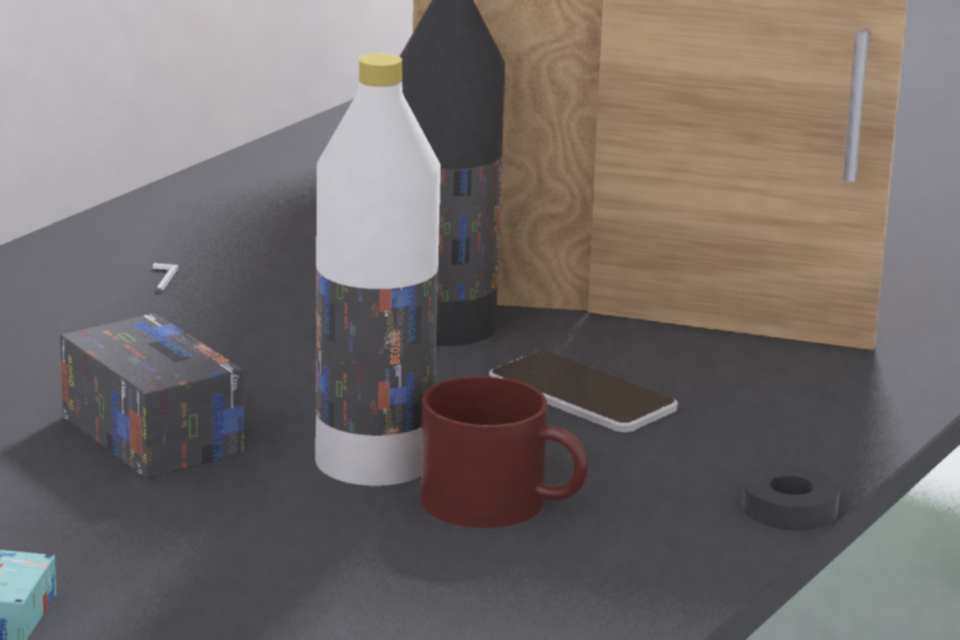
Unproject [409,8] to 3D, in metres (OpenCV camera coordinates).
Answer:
(-0.078, -0.344, 2.801)

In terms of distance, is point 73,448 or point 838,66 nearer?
point 73,448

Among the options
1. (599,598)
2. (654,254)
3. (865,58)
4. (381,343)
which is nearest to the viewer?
(599,598)

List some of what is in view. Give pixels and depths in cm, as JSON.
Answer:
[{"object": "bottle", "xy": [375, 284], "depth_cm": 180.0}, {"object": "phone", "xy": [588, 391], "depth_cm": 201.0}]

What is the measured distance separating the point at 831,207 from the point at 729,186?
0.282ft

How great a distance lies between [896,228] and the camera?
7.906 ft

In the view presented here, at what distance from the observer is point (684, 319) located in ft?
7.08

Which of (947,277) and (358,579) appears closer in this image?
(358,579)

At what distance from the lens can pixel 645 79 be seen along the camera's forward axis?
6.861 ft

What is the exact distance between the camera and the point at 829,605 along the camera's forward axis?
10.532ft

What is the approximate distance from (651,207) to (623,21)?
0.528ft

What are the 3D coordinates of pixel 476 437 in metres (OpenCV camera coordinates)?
(-0.002, 0.082, 1.774)

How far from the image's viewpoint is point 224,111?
8.359ft

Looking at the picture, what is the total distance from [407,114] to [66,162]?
25.78 inches

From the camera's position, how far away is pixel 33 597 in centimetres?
163.9

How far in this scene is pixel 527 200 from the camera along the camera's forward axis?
2.16 meters

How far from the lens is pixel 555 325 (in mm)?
2158

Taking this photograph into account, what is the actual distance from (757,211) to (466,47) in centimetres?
28.4
